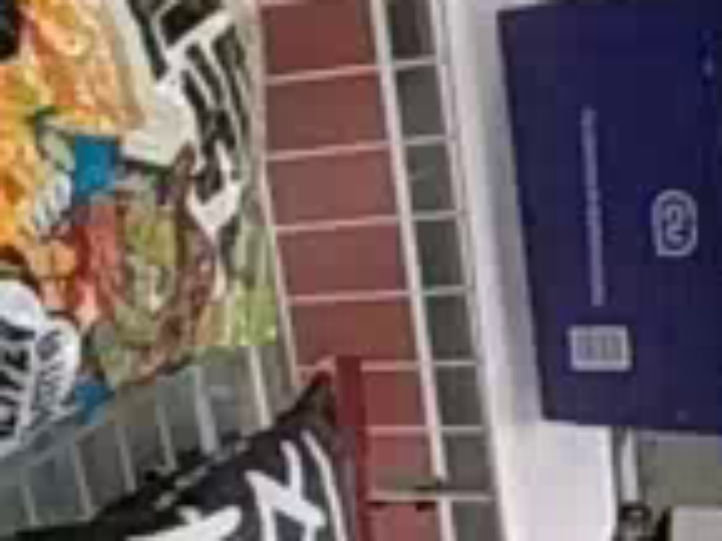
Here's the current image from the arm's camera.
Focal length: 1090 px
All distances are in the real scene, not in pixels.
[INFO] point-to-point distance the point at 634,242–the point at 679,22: 0.24 meters
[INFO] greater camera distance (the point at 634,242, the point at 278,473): The point at 634,242
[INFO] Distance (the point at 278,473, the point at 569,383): 0.99 meters
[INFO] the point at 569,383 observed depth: 1.28 meters
